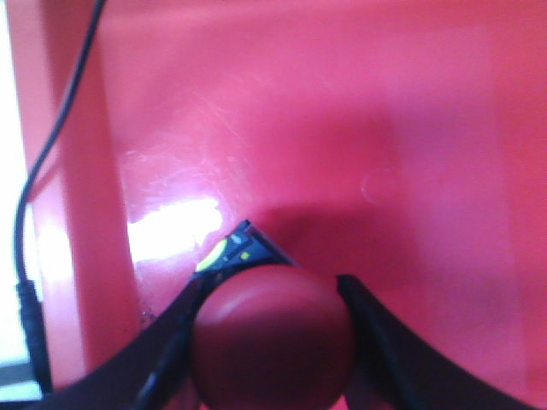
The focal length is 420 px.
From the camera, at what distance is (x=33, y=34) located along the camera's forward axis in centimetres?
15.6

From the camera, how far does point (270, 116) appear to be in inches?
7.49

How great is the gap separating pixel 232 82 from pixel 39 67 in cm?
7.6

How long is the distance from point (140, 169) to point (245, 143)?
1.88 inches

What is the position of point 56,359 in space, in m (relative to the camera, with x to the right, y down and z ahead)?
(-0.077, 0.059, 0.152)

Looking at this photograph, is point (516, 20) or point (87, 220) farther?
point (516, 20)

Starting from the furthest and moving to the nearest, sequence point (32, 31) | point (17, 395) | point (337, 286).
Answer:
point (17, 395) > point (32, 31) > point (337, 286)

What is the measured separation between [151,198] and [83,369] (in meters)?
0.071

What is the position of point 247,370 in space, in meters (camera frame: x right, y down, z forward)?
(-0.005, 0.036, 0.086)

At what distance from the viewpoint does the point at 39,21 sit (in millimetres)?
157

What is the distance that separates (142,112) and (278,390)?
0.139 m

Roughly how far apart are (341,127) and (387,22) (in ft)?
0.171

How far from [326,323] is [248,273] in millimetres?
20

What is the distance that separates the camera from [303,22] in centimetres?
19.1

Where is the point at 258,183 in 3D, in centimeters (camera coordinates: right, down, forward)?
(-0.5, -0.5, 18.9)

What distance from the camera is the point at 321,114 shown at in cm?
19.1

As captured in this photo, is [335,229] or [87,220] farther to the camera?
[335,229]

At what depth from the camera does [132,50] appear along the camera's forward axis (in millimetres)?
187

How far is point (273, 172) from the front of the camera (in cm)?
19.0

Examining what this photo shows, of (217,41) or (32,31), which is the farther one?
(217,41)

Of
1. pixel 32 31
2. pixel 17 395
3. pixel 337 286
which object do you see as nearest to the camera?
pixel 337 286

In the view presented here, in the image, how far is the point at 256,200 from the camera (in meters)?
0.189

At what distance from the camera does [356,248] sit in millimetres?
190
